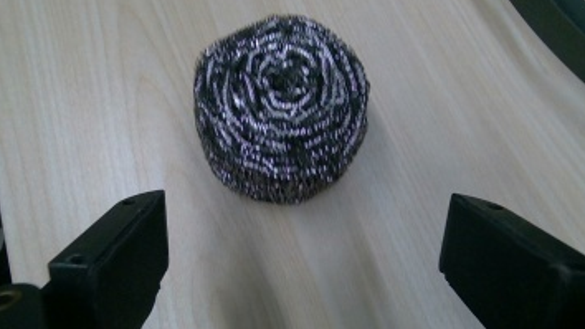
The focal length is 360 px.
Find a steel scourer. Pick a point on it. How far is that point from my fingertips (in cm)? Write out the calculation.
Where the fingertips would meet: pixel (297, 204), depth ~ 11.2 cm
Steel scourer: pixel (280, 104), depth ~ 10.7 cm
Forward = object depth - fingertip depth = 10.7 - 11.2 = -0.5 cm
Right of the fingertips ~ -0.5 cm
Down from the fingertips ~ -3.0 cm
Distance = sqrt(forward**2 + right**2 + down**2) = sqrt((-0.5)**2 + (-0.5)**2 + (-3.0)**2) = 3.1 cm
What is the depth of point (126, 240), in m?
0.07
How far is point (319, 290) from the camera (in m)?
0.13
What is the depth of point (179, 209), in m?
0.14
